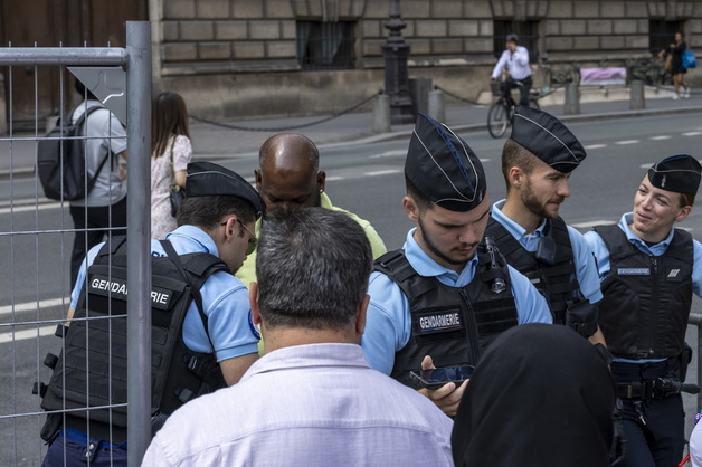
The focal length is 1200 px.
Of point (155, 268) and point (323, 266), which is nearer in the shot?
point (323, 266)

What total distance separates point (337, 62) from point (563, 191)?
24.1 meters

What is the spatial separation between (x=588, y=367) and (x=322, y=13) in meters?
25.6

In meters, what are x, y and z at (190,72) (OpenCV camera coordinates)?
(-3.32, -3.34, 24.73)

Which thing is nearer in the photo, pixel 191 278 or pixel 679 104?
pixel 191 278

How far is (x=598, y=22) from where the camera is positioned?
32.8 metres

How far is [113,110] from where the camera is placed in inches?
123

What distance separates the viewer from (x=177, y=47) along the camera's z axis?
974 inches

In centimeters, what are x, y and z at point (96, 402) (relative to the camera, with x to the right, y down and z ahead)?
(-73, 48, 342)

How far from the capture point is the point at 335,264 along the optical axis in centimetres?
233

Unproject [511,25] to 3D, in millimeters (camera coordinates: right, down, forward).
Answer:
(4190, -5447, 31379)

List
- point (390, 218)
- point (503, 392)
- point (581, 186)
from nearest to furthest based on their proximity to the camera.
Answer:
1. point (503, 392)
2. point (390, 218)
3. point (581, 186)

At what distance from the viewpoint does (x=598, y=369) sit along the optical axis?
2.06m

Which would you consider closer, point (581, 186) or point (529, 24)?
point (581, 186)

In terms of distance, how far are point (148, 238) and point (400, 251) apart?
31.2 inches

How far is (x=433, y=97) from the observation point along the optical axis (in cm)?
2219

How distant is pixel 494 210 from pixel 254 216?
2.98 feet

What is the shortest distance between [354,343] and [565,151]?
6.93ft

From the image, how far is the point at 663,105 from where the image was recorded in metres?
27.8

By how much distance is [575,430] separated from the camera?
200 cm

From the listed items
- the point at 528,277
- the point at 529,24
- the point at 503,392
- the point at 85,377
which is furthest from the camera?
the point at 529,24

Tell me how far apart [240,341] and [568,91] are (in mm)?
22674

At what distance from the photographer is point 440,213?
345cm
